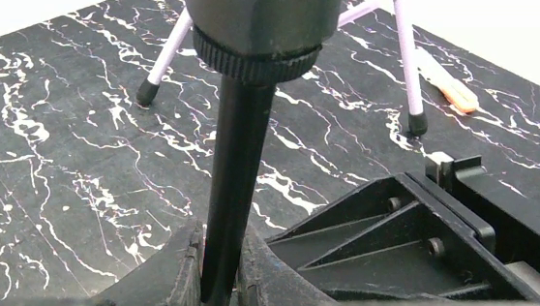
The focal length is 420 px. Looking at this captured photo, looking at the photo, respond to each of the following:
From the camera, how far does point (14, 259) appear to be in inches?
11.95

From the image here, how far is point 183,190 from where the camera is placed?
1.241 feet

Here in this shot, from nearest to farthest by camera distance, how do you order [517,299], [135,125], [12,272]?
[517,299]
[12,272]
[135,125]

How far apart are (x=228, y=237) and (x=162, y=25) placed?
1.706 feet

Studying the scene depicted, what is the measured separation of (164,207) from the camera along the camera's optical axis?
361mm

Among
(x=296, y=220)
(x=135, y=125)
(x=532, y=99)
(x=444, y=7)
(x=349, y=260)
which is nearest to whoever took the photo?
(x=349, y=260)

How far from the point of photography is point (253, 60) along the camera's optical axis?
7.1 cm

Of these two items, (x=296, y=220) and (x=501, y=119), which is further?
(x=501, y=119)

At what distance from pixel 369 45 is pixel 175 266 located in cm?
56.1

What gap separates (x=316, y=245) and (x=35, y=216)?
0.907 feet

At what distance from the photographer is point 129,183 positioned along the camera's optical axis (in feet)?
1.223

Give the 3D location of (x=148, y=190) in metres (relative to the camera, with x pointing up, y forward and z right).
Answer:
(-0.034, 0.372, -0.111)

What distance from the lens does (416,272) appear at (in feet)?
0.450

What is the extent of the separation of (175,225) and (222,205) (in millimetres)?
269

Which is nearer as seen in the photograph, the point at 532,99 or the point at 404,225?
the point at 404,225

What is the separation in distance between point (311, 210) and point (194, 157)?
12.4cm

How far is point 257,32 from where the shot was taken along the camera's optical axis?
0.221 feet

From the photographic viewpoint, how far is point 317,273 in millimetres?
146

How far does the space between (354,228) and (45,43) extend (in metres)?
0.488

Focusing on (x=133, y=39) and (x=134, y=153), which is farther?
(x=133, y=39)

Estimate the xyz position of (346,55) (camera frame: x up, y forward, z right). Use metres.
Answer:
(0.128, 0.577, 0.100)

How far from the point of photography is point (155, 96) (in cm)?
44.9

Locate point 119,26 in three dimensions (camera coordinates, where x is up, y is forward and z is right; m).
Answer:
(0.168, 0.549, -0.201)
